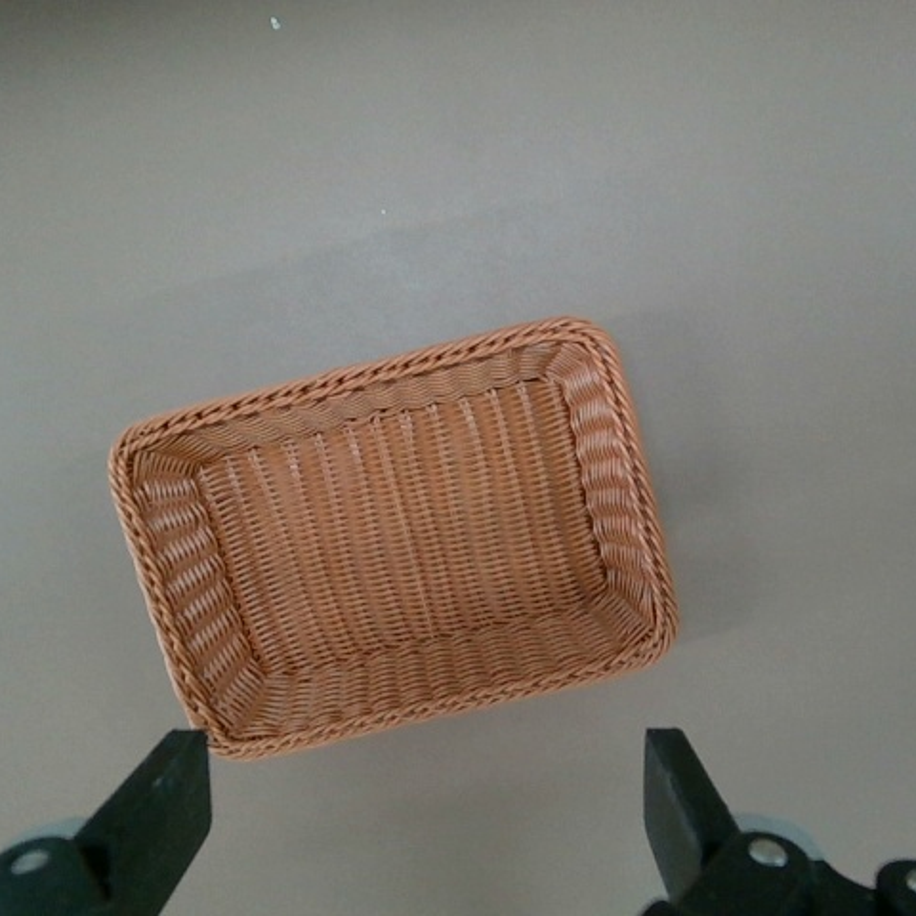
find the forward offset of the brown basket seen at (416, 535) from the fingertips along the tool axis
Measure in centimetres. 38.3
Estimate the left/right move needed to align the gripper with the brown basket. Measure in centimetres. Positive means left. +3.4
